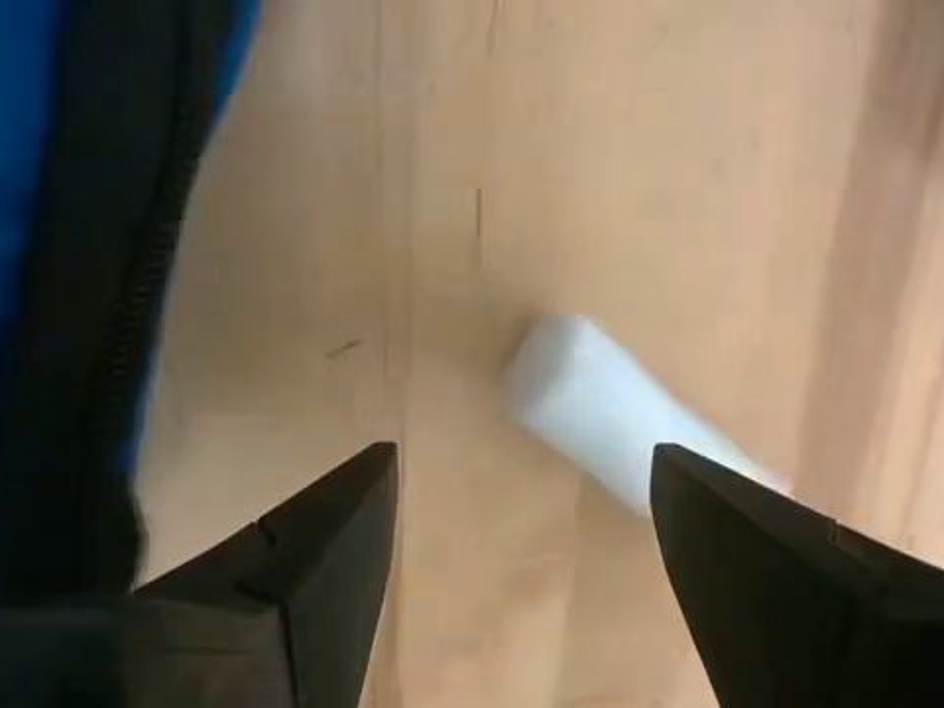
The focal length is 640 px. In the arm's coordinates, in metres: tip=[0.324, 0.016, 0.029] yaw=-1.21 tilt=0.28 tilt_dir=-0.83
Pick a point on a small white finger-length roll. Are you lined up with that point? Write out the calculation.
Small white finger-length roll: at (608, 417)
Going straight down, the gripper lands at: (477, 397)
Offset right in the image ≈ 0.029 m
Offset up in the image ≈ -0.003 m
Image right, in the arm's axes = (cos(yaw), sin(yaw)) = (cos(-1.21), sin(-1.21)) = (0.353, -0.936)
Image up, in the arm's axes = (-sin(yaw), cos(yaw)) = (0.936, 0.353)
Move = offset right × image right + offset up × image up = 0.029 × (0.353, -0.936) + (-0.003) × (0.936, 0.353) = (0.007, -0.028) m
Target = tip + move = (0.324, 0.016) + (0.007, -0.028) = (0.331, -0.012) m
Distance to move = √(0.007² + (-0.028)²) = 0.029 m
Lined up (within 0.02 m)? 0.029 ≥ 0.02, so no
